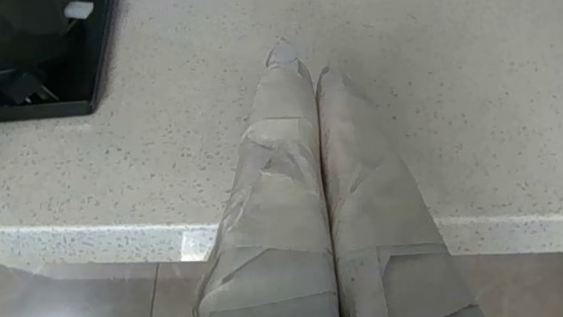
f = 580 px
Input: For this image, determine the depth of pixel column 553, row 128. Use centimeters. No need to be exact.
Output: ~43 cm
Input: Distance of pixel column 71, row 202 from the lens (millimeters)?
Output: ~371 mm
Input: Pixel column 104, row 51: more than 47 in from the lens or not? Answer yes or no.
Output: no
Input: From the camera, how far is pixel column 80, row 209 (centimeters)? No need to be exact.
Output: ~37 cm
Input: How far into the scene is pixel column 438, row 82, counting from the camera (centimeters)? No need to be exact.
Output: ~46 cm
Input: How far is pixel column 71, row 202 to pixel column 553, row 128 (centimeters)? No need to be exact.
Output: ~34 cm
